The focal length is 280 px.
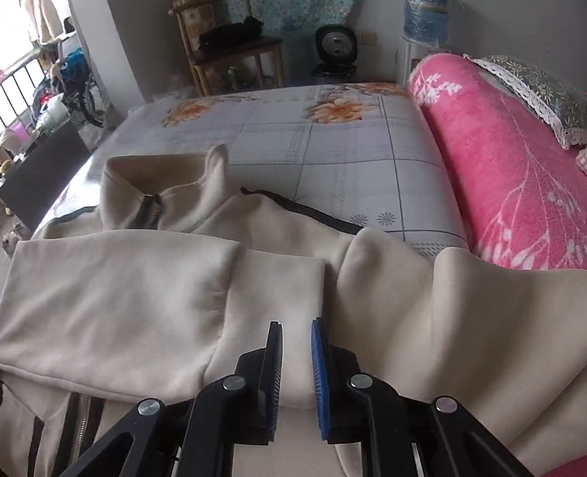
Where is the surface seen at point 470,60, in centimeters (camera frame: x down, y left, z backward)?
(-40.7, -38.8, -43.3)

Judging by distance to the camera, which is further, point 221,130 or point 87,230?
point 221,130

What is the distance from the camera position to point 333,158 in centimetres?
30.8

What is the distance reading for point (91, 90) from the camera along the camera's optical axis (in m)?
1.416

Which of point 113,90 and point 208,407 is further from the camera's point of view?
point 113,90

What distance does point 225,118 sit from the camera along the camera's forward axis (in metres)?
0.420

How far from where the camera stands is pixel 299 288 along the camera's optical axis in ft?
0.606

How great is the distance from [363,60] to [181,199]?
1.753m

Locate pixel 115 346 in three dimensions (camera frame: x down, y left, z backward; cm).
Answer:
(8.6, 14.8, -18.4)

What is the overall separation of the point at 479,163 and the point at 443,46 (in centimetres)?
147.5

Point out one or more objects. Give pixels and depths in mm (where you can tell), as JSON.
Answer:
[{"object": "cream zip jacket", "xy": [125, 306], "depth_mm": 205}, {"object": "pillow", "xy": [542, 89]}, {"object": "glossy floral grey cloth", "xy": [342, 161], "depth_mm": 300}, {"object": "pink blanket", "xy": [523, 198], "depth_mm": 204}, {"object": "water jug", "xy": [425, 6]}, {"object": "wooden chair", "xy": [231, 52], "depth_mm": 1008}]

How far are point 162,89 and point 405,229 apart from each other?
180.6cm

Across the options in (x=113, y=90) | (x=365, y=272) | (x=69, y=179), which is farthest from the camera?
(x=113, y=90)

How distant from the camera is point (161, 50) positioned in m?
1.329

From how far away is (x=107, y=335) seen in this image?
190 millimetres

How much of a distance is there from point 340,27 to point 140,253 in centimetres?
164.0

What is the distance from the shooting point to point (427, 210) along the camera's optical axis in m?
0.233

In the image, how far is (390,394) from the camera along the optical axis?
0.067 m
